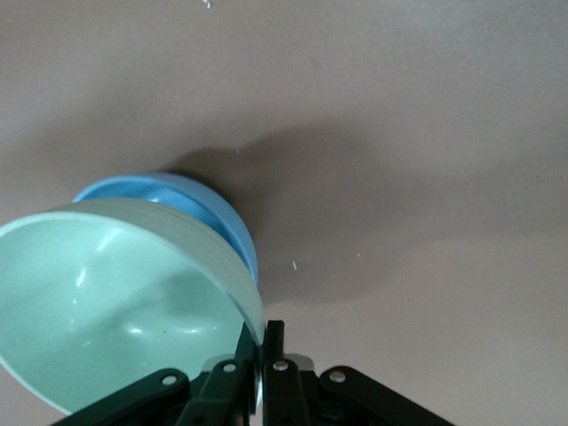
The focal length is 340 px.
Query: I'm trying to tell which is farther from the camera, the blue bowl located at (x=200, y=208) or the green bowl located at (x=114, y=301).
Result: the blue bowl
Query: Give the 3D distance separating the green bowl located at (x=114, y=301) and the blue bowl located at (x=200, y=208).
Result: approximately 7.2 centimetres
Query: What's the range from the camera to the surface at (x=253, y=286)?
Result: approximately 15.1 centimetres
Query: Tell me if the surface at (x=68, y=362) is beyond 11 centimetres from the camera. True or false?
Result: true
Query: Depth reading at the surface at (x=11, y=319)?
Result: approximately 15.4 centimetres
Query: distance from camera to the surface at (x=268, y=90)?
Result: approximately 21.1 centimetres
Query: Is distance camera to the surface at (x=368, y=105) smaller than 9 centimetres? True or false?
Result: false
Query: Depth estimate for the surface at (x=357, y=347), please.
Result: approximately 27.6 centimetres
